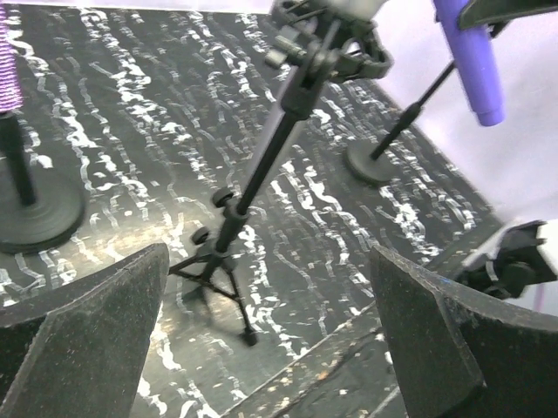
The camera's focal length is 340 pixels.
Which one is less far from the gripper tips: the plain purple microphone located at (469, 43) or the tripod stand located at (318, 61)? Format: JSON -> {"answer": "tripod stand"}
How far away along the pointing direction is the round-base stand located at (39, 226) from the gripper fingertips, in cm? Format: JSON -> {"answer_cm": 14.0}
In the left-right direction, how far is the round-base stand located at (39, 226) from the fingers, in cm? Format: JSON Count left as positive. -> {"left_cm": 25.1}
